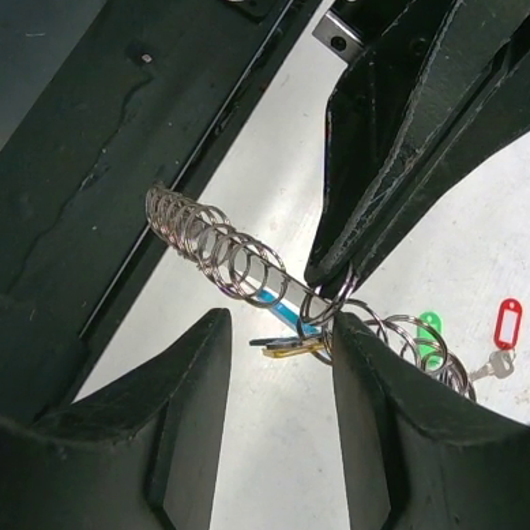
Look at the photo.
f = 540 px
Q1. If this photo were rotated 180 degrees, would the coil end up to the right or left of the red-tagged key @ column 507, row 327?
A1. Right.

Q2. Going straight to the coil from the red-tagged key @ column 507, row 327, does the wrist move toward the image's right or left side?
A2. Left.

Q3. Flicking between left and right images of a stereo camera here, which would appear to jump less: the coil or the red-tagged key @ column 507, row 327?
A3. The red-tagged key.

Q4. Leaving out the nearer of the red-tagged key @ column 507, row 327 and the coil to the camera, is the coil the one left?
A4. No.

